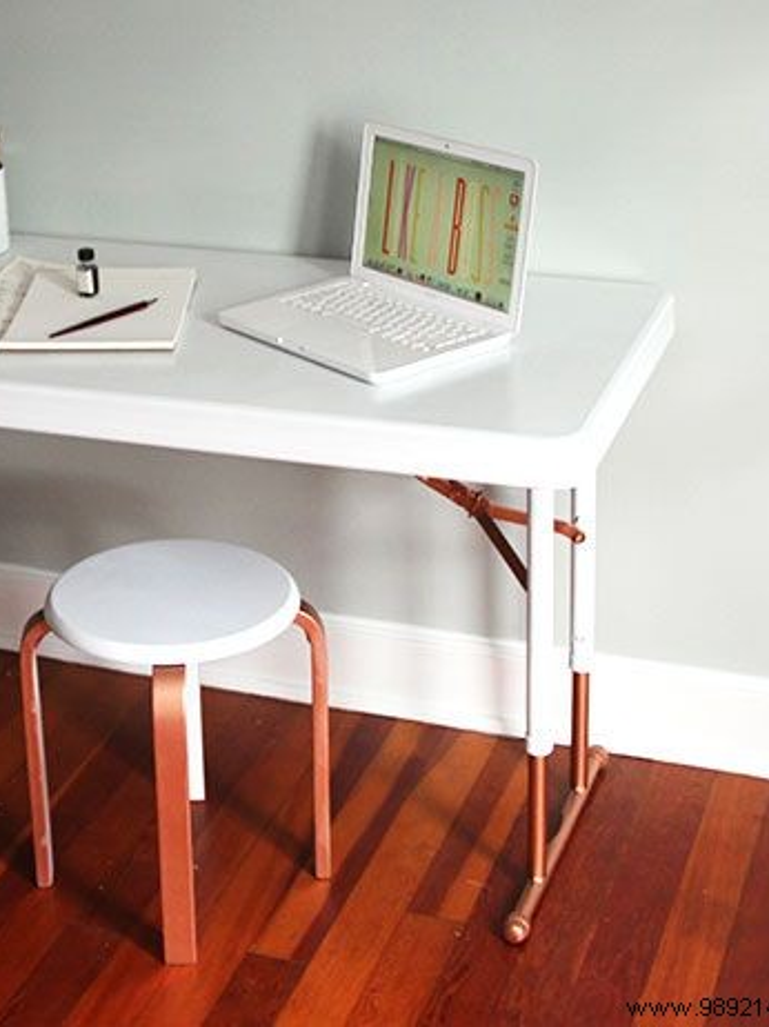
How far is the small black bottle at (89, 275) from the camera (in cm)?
274.4
